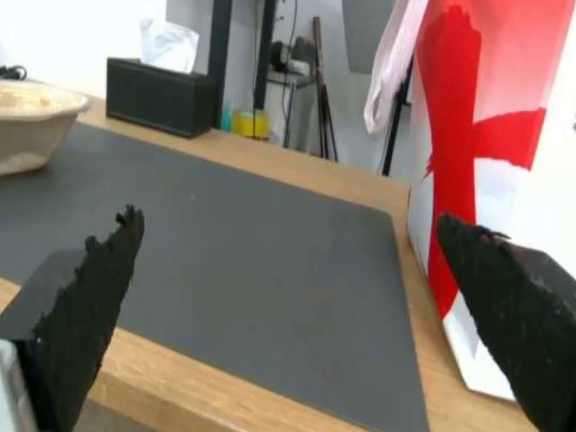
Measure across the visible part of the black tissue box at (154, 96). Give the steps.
Actual size ≈ 24.2 cm
Opposite edges: (107, 86), (214, 110)
Size in pixels = √((214 - 107)² + (110 - 86)²) = 110 px
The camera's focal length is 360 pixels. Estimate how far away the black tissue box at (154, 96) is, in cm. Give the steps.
Depth = focal length × actual size / size in pixels = 360 × 24.2 / 110 = 79.2 cm
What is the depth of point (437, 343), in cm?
33.0
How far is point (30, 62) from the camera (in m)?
0.984
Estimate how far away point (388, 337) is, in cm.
32.5
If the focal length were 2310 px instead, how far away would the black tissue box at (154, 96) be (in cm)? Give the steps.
Depth = focal length × actual size / size in pixels = 2310 × 24.2 / 110 = 508.2 cm
